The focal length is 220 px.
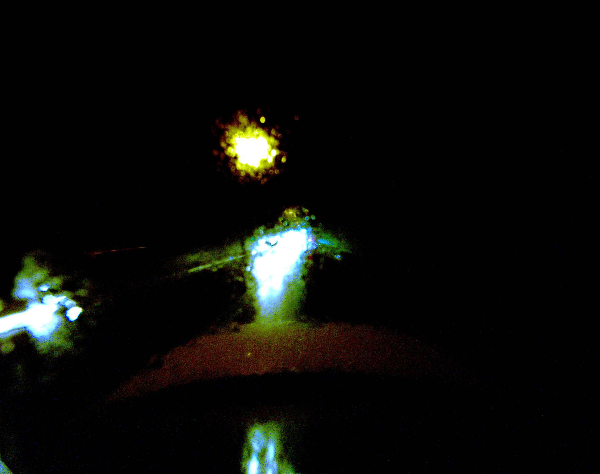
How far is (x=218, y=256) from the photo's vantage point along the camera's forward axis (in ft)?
55.2

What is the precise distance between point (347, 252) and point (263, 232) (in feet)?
27.2

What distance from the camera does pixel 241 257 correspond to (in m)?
17.5

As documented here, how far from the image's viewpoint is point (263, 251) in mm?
21378

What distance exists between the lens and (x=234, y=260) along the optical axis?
15424 millimetres

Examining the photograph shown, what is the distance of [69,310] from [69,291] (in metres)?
0.22

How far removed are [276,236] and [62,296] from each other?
19057mm

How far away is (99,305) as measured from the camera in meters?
2.80

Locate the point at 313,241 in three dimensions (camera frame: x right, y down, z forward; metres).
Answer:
(1.62, 0.97, 39.74)

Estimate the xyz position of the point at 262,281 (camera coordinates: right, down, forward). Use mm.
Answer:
(-1419, 1551, 7649)

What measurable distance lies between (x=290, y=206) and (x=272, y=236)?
15.5 feet

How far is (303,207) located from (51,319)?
25.5 metres

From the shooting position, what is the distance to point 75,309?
259 cm

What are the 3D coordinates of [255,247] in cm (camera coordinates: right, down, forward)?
(-462, 115, 2132)

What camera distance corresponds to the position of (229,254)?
18891 millimetres

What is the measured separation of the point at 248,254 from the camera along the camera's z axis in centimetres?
1990

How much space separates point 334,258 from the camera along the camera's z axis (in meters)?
15.9
